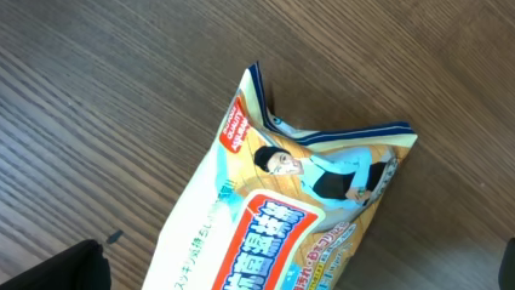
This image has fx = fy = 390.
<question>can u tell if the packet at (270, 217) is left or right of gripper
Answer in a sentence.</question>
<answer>To reach the packet at (270, 217), the hand has to go left.</answer>
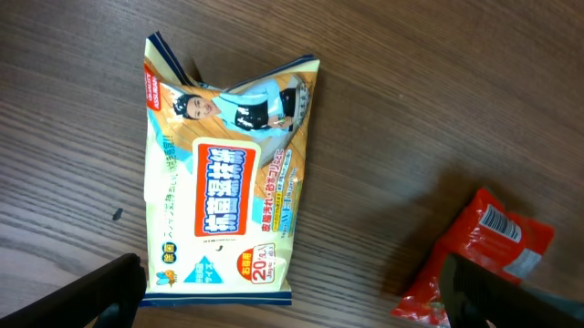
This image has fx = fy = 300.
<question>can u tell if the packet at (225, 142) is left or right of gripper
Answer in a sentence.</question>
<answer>To reach the packet at (225, 142), the hand has to go left.</answer>
